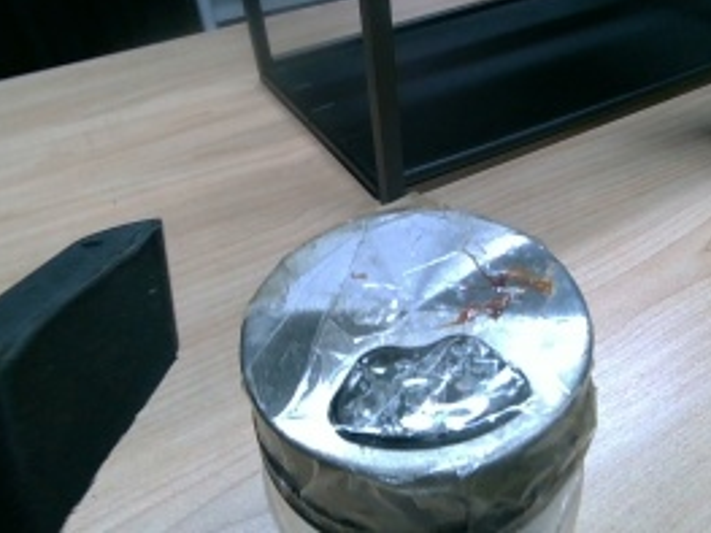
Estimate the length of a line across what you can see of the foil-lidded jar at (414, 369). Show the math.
Actual span ≈ 4.9 cm
Endpoints: (241, 369), (590, 369)
Span in the image = 590 - 241 = 349 px
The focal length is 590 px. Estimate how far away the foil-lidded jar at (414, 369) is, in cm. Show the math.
Distance = focal length × actual span / span in the image = 590 × 4.9 / 349 = 8.3 cm
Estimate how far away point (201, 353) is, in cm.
20.0
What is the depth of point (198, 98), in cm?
36.9
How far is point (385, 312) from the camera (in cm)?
8.9
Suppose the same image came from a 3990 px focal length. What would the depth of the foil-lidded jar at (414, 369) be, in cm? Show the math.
Distance = focal length × actual span / span in the image = 3990 × 4.9 / 349 = 56.0 cm
